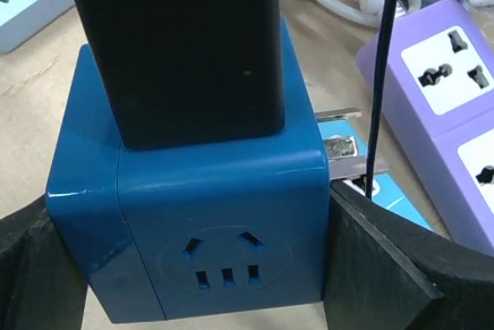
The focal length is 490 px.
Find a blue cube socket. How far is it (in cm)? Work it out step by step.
Pixel: (193, 222)
Edges: (47, 190), (327, 163)
Apparent size = sqrt((327 - 47)**2 + (190 - 163)**2) = 281 px
True size ~ 5.7 cm
Distance from the camera = focal length * true size / apparent size = 490 * 5.7 / 281 = 9.9 cm
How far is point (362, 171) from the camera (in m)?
0.233
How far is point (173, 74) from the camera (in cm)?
8.9
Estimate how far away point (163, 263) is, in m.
0.109
